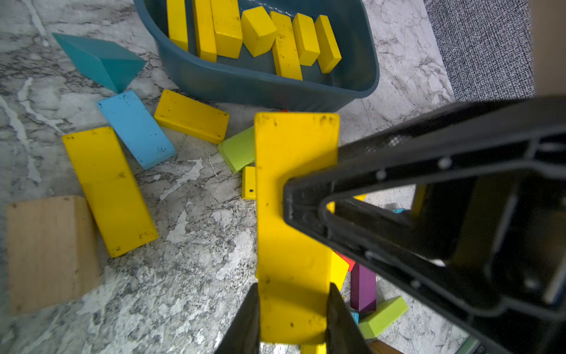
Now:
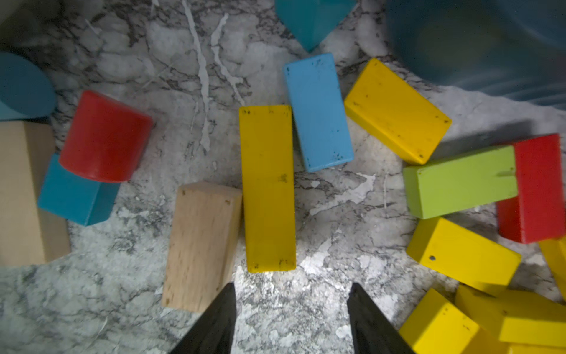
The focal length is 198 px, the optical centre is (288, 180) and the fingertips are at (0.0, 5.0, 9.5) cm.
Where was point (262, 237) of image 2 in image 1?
[117, 223]
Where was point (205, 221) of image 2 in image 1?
[47, 221]
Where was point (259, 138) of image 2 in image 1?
[89, 153]
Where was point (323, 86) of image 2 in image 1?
[133, 110]
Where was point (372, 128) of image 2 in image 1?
[181, 128]
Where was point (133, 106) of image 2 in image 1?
out of view
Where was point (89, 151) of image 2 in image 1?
out of view
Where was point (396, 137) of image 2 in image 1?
[198, 129]
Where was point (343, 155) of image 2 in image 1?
[166, 147]
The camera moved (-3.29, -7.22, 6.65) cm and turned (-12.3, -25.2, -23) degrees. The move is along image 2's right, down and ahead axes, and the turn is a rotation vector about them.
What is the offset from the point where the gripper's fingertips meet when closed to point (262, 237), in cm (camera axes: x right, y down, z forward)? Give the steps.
Same point in image 1: (117, 223)
Lens distortion: small
With the camera's turn undone = (117, 223) rotated by (12.3, 25.2, 23) degrees = (236, 136)
Parallax in y = 136 − 237 = -101 px
Pixels from centre = 136 − 180 = -44 px
Depth = (focal length × move down − pixels from centre × move ahead) ÷ parallax = (198 × (-7.22) − (-44) × 6.65) ÷ (-101) = (-1429.56 − (-292.6)) ÷ (-101) = -1136.96 ÷ (-101) = 11.3 cm
Right of the camera ≈ -1.5 cm
Down from the camera ≈ 3.0 cm
From the fingertips = (right, down, depth) − fingertips = (-1.5, 3.0, 11.3) − (0.0, 5.0, 9.5) = (-1.5, -2.0, 1.8) cm
Is that point where the fingertips would close? no
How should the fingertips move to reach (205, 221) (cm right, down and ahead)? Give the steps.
Same point in image 1: (47, 221)
Lens distortion: small
With the camera's turn undone = (47, 221) rotated by (12.3, 25.2, 23) degrees = (199, 117)
Parallax in y = 117 − 221 = -104 px
Pixels from centre = 117 − 180 = -63 px
Depth = (focal length × move down − pixels from centre × move ahead) ÷ parallax = (198 × (-7.22) − (-63) × 6.65) ÷ (-104) = (-1429.56 − (-418.95)) ÷ (-104) = -1010.61 ÷ (-104) = 9.7 cm
Right of the camera = (x − centre x) × depth ÷ focal length = (205 − 288) × 9.7 ÷ 198 = -4.1 cm
Down from the camera = (y − centre y) × depth ÷ focal length = (221 − 180) × 9.7 ÷ 198 = 2.0 cm
From the fingertips = (right, down, depth) − fingertips = (-4.1, 2.0, 9.7) − (0.0, 5.0, 9.5) = (-4.1, -3.0, 0.2) cm
Is that point where the fingertips would close? no
